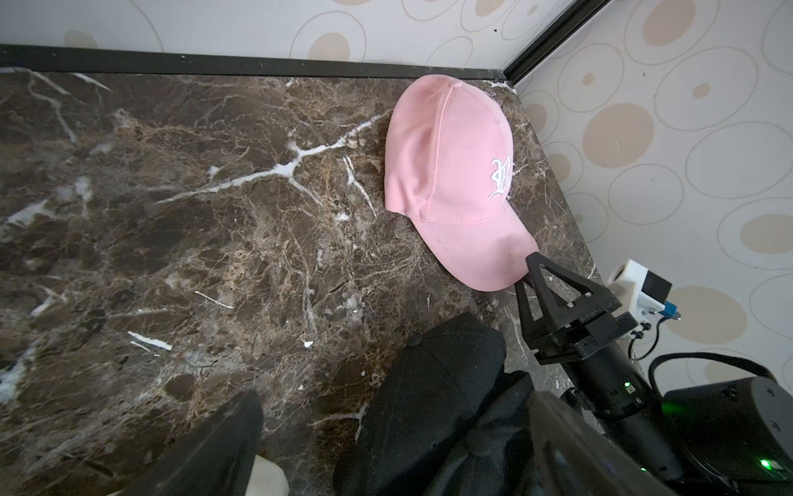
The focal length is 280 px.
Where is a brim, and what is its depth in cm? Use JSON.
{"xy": [483, 252], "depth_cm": 33.0}
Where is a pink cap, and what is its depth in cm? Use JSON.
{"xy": [450, 135], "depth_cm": 28.0}
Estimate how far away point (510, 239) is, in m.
0.34
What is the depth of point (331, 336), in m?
0.25
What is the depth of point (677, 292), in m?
0.51
